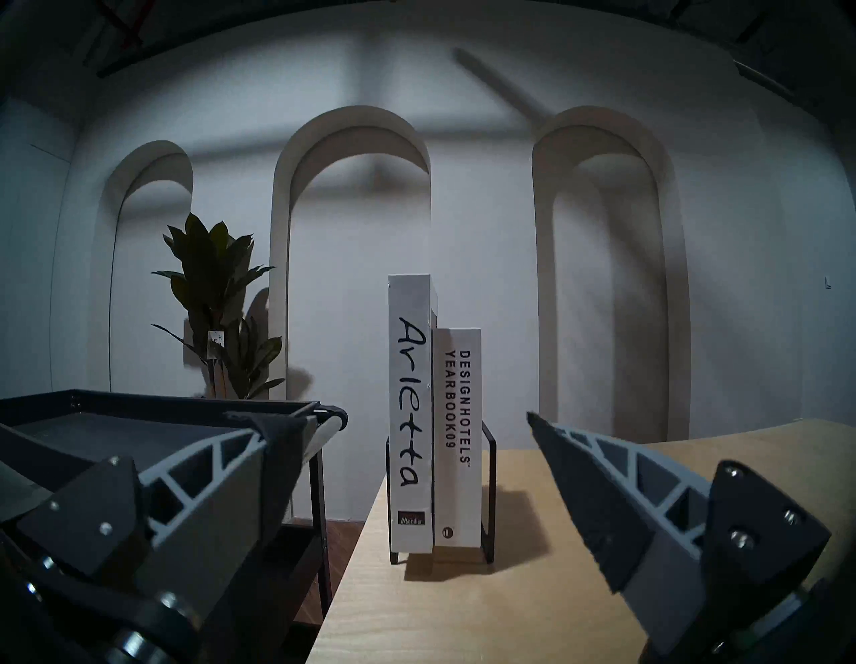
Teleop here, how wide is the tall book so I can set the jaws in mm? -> 40 mm.
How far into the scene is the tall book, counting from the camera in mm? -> 302 mm.
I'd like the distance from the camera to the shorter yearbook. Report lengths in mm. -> 310 mm.
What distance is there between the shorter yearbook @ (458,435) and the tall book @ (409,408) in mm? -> 55 mm.
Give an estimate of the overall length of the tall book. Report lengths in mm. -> 268 mm.
